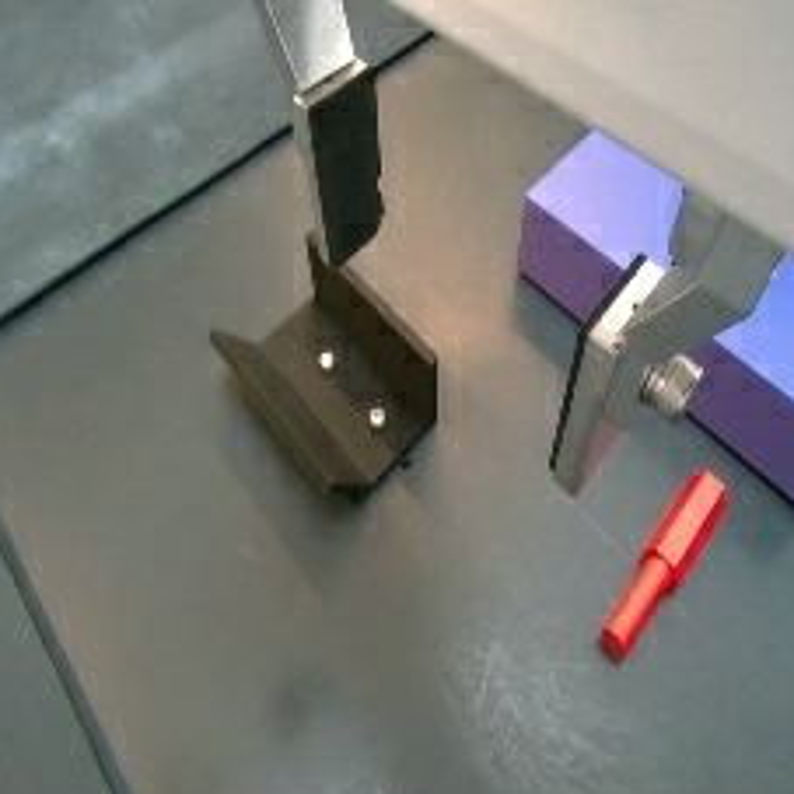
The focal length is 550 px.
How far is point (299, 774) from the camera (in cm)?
26.8
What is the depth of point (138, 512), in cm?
33.0
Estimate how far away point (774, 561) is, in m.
0.32
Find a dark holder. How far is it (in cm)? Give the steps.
Pixel: (344, 383)
Endpoints: (285, 325), (406, 451)
Size in the image = √((406 - 285)² + (451 - 325)²) = 175 px
True size ≈ 11.6 cm
Distance = focal length × true size / size in the image = 550 × 11.6 / 175 = 36.5 cm
